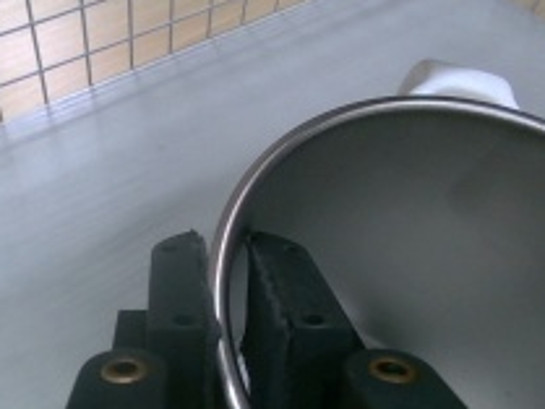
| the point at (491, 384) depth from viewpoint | 7.0 inches |
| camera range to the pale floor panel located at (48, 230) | 9.0 inches |
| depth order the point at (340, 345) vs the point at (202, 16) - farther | the point at (202, 16) |
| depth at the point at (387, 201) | 6.9 inches |
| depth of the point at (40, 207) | 9.3 inches |
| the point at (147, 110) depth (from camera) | 11.1 inches |
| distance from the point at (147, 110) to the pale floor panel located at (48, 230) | 3.4 inches |
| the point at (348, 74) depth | 12.9 inches |
